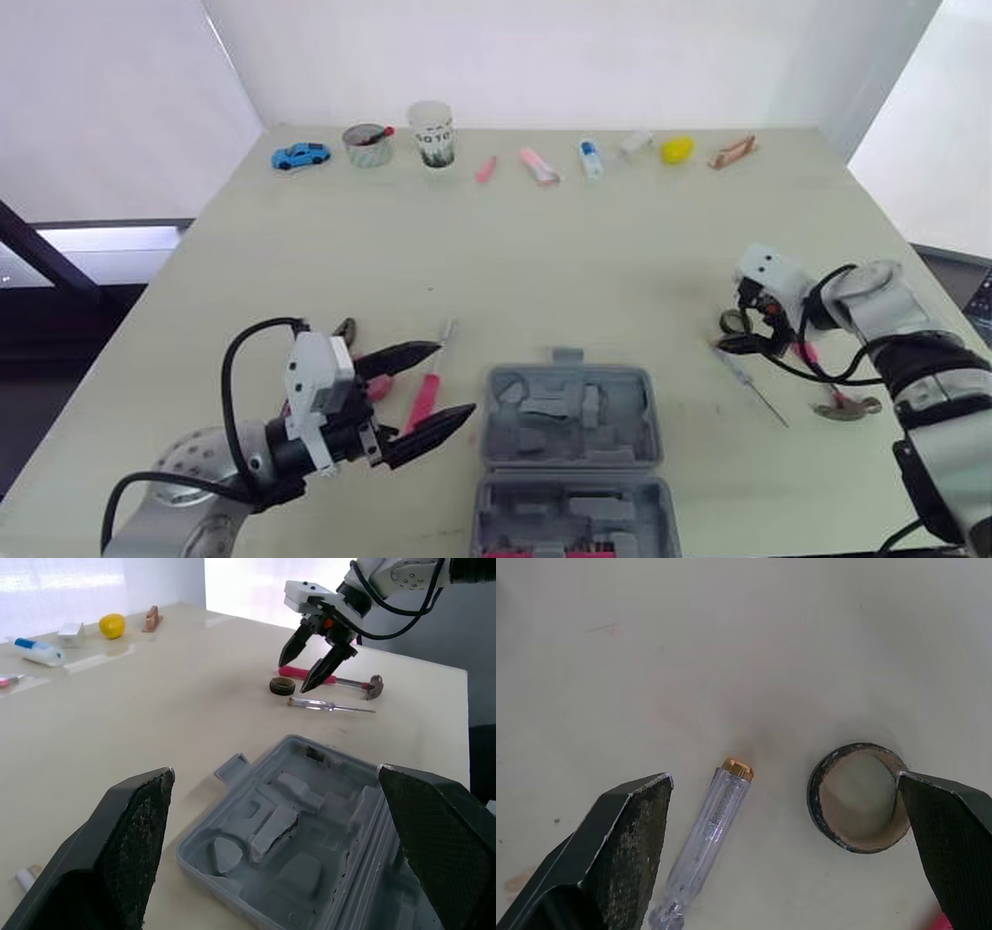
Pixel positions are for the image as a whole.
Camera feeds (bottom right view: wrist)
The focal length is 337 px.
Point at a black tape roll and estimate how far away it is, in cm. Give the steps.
Pixel: (817, 811)
Edge pixels: (853, 744), (861, 853)
Size in the image = √((861 − 853)² + (853 − 744)²) = 109 px
Physical size ≈ 4.1 cm
Depth = focal length × physical size / size in the image = 337 × 4.1 / 109 = 12.7 cm
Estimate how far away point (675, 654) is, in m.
0.13
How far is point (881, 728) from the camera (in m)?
0.13
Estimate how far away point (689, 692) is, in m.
0.12
